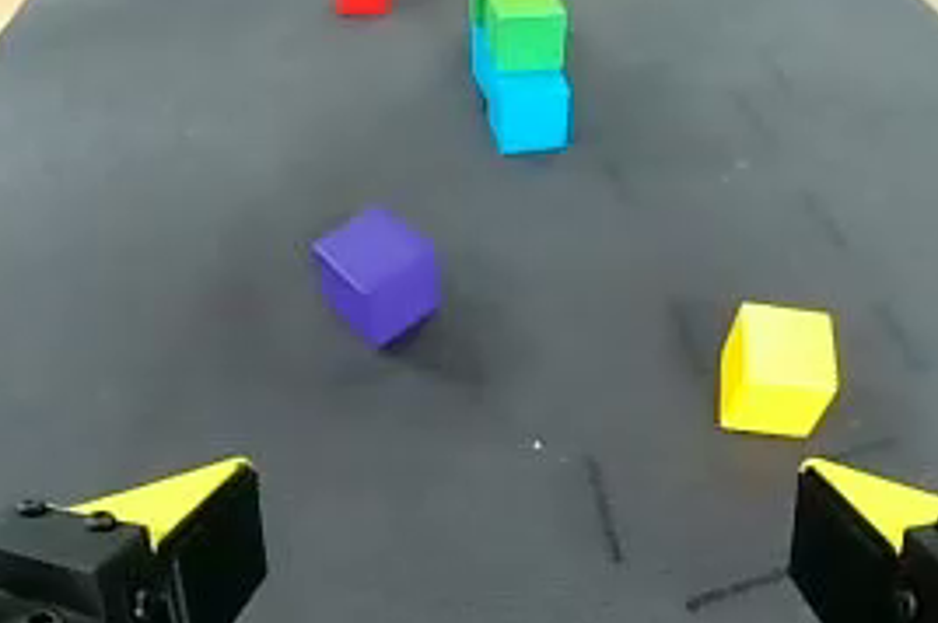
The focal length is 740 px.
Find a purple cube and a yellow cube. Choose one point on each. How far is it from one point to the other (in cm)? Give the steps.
Purple cube: at (379, 264), depth ≈ 22.9 cm
Yellow cube: at (778, 362), depth ≈ 20.8 cm
Offset in the image plane ≈ 12.4 cm
Depth offset = 22.9 - 20.8 = 2.1 cm
Total distance = √(offset in the image plane² + depth offset²) = √(12.4² + 2.1²) = 12.6 cm
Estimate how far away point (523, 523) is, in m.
0.198
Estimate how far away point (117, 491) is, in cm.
18.9
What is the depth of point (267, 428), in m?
0.214
